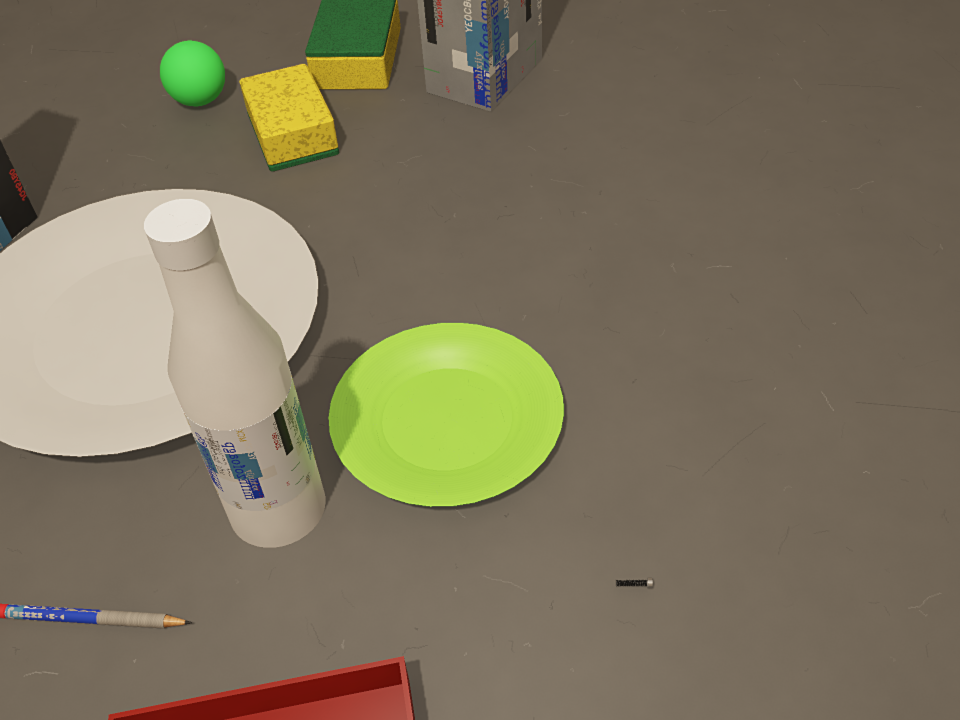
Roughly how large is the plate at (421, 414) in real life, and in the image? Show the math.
Physical size ≈ 15.2 cm
Opposite edges: (329, 414), (563, 414)
Apparent size = 563 - 329 = 234 px
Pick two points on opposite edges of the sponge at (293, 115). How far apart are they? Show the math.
Physical size ≈ 6.4 cm
Opposite edges: (252, 126), (326, 107)
Apparent size = √((326 - 252)² + (126 - 107)²) = 76 px
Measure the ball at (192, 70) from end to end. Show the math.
Physical size ≈ 5.5 cm
Opposite edges: (192, 41), (192, 105)
Apparent size = 105 - 41 = 64 px
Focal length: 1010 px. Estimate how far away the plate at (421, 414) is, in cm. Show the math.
Distance = focal length · physical size / apparent size = 1010 · 15.2 / 234 = 65.6 cm
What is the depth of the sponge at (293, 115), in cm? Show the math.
Distance = focal length · physical size / apparent size = 1010 · 6.4 / 76 = 85.1 cm
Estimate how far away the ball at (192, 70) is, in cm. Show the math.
Distance = focal length · physical size / apparent size = 1010 · 5.5 / 64 = 86.8 cm
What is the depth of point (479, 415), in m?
0.66
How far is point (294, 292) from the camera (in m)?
0.73
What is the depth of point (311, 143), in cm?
84.7
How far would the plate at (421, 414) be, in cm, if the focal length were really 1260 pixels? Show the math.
Distance = focal length · physical size / apparent size = 1260 · 15.2 / 234 = 81.8 cm
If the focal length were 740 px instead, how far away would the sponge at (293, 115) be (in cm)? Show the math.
Distance = focal length · physical size / apparent size = 740 · 6.4 / 76 = 62.3 cm
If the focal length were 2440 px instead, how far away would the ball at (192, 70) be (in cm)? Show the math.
Distance = focal length · physical size / apparent size = 2440 · 5.5 / 64 = 209.7 cm
